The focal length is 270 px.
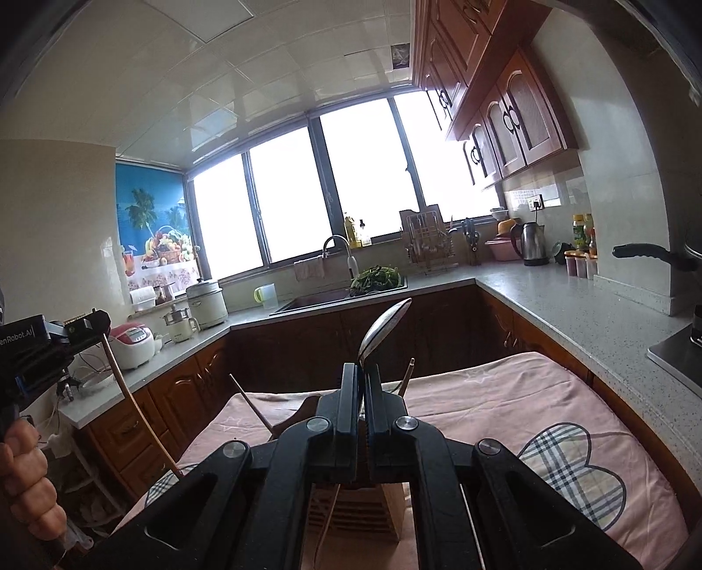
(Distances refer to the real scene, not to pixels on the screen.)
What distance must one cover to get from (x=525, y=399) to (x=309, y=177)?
2.108 m

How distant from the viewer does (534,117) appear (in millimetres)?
645

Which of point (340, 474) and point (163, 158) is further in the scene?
point (163, 158)

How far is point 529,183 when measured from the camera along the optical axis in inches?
50.85

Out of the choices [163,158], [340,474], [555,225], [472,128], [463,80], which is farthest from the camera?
[163,158]

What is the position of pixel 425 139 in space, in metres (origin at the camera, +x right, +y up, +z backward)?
(0.537, 1.263, -1.796)

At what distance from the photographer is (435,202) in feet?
6.181

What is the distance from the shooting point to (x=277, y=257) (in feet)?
7.182

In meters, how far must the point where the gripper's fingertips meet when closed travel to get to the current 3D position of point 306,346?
1.379

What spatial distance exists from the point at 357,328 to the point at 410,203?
1099mm

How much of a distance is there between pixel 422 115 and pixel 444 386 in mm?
2097

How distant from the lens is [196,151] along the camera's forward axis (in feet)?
6.102

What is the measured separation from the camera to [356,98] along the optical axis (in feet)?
5.726

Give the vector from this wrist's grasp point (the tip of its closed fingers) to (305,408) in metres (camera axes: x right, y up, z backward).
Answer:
(-0.055, -0.077, -0.138)

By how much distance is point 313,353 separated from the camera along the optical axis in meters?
1.466

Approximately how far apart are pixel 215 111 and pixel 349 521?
2.221 metres

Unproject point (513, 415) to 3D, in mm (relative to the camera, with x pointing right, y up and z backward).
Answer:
(260, -191, -366)

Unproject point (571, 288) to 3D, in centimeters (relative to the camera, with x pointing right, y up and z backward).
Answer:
(72.7, 4.3, -70.1)

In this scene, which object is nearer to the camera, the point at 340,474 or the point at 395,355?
the point at 340,474

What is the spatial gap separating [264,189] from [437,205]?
142.6 cm

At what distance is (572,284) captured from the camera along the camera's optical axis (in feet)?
2.383

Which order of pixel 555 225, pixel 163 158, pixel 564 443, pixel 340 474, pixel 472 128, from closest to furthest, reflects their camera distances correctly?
pixel 340 474, pixel 564 443, pixel 555 225, pixel 472 128, pixel 163 158

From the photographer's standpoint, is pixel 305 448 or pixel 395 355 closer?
pixel 305 448

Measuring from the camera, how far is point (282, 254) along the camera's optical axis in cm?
217.6

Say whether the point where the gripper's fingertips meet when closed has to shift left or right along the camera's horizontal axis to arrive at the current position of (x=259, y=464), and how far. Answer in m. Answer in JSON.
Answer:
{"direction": "left", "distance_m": 0.029}

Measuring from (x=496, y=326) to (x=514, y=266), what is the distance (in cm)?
47.3

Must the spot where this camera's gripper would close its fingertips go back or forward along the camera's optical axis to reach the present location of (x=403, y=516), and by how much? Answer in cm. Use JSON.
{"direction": "forward", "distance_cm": 11.7}
